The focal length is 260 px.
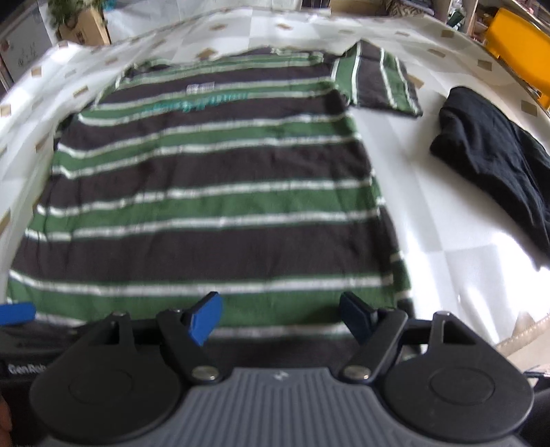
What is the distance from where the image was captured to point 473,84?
1.112ft

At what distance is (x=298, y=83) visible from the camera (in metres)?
0.278

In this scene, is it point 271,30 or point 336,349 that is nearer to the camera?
point 336,349

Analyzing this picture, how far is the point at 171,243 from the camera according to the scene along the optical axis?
186 mm

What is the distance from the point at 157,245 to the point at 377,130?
0.241 m

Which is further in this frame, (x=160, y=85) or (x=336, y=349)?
(x=160, y=85)

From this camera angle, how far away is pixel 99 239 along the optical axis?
188mm

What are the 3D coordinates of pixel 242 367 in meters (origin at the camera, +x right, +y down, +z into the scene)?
(-0.025, 0.083, 0.147)

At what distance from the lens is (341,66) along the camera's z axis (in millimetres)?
287

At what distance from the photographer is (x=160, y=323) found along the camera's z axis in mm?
82

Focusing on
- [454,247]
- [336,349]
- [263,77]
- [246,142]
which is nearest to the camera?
[336,349]

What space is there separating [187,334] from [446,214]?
0.223m

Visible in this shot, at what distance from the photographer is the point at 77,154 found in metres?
0.237

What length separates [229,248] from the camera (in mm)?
184

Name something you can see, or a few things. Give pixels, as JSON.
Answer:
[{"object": "black garment", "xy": [495, 154]}]

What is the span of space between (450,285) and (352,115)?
0.659 feet

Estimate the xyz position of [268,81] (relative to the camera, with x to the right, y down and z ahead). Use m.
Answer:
(-0.016, -0.197, 0.281)

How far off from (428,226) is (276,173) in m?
0.139
